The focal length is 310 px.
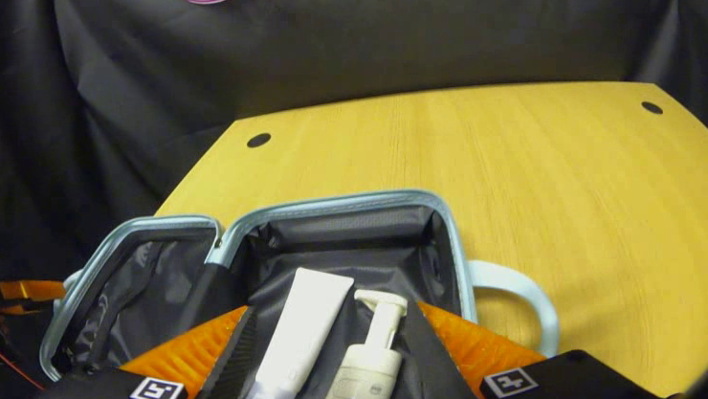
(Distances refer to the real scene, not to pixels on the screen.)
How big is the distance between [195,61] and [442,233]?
2.159 feet

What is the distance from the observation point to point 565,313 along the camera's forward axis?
0.760 ft

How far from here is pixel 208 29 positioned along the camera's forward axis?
1.655 feet

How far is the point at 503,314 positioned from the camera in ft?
0.83

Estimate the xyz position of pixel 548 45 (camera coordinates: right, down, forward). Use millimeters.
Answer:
(454, -380, 502)

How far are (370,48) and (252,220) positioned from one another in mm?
471

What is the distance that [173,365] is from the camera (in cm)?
8.0

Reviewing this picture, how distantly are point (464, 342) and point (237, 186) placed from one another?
0.47 meters

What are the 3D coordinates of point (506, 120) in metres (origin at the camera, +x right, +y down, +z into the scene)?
(0.286, -0.160, 0.498)

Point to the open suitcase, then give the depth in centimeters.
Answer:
(326, 204), 31.5 centimeters

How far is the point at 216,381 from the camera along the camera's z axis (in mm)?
77

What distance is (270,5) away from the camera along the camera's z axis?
471 millimetres

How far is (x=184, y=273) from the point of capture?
30.7 centimetres

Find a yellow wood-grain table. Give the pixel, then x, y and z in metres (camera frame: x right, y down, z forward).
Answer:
(575, 193), at (0.306, -0.003, 0.340)

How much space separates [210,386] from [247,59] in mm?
671

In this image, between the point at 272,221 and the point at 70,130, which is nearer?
the point at 272,221

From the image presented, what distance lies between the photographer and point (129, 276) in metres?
0.31

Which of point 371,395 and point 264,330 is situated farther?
point 264,330

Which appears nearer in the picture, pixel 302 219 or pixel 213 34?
pixel 302 219
